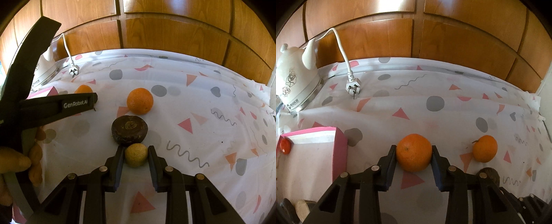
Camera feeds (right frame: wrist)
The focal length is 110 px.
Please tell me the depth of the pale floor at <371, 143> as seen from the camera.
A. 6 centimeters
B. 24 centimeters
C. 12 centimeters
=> C
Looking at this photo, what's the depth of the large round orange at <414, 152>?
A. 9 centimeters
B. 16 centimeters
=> A
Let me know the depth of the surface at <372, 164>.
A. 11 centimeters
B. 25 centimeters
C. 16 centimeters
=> A
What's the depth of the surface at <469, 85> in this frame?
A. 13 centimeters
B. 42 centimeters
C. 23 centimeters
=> C
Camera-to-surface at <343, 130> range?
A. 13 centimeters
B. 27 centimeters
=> A
